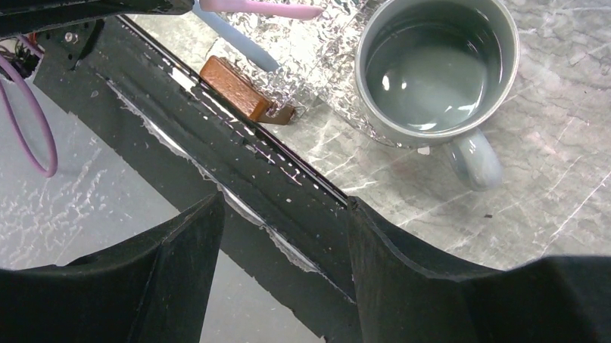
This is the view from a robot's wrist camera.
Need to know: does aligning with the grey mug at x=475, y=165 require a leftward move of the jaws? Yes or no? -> No
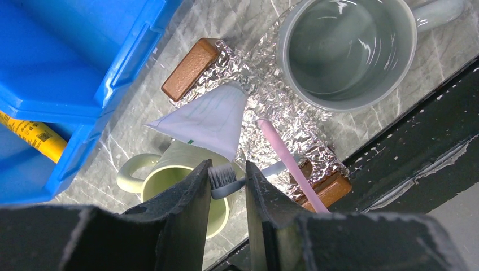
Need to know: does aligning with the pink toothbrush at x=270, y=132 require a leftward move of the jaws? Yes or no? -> No
